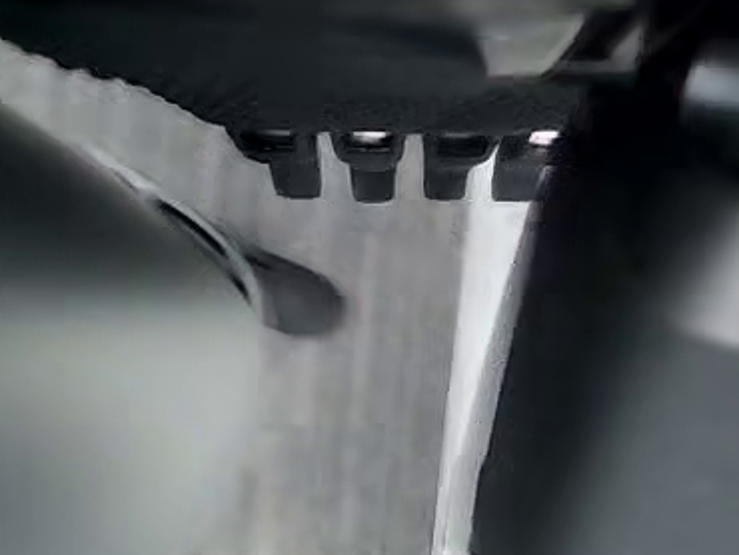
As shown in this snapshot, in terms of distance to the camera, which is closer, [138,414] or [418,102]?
[418,102]

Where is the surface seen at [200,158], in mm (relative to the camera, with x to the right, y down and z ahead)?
(-166, -117, 608)

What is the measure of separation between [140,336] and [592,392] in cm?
11.2

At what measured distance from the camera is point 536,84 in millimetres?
60

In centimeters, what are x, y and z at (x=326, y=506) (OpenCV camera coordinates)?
(-4.3, 23.4, 60.5)

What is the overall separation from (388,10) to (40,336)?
74mm

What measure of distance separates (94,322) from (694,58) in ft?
0.387

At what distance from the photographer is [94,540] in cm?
10.1

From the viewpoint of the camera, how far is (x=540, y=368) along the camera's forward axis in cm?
6.0

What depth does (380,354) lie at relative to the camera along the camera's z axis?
2.066 ft

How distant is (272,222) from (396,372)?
0.203m

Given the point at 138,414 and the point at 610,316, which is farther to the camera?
the point at 138,414

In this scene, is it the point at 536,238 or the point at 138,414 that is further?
the point at 138,414

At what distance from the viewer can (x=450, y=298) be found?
64.7 centimetres

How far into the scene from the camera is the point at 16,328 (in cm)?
8.6

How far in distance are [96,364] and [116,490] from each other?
27 millimetres

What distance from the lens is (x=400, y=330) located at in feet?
2.087

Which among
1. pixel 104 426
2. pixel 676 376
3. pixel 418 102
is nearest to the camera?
pixel 676 376

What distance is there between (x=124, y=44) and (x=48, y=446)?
0.200ft

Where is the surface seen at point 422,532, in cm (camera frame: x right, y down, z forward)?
(5.7, 27.3, 62.6)

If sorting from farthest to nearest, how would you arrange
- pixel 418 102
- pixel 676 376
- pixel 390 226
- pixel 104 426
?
pixel 390 226, pixel 104 426, pixel 418 102, pixel 676 376

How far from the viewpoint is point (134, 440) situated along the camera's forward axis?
0.435 feet

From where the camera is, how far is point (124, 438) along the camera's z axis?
0.130m
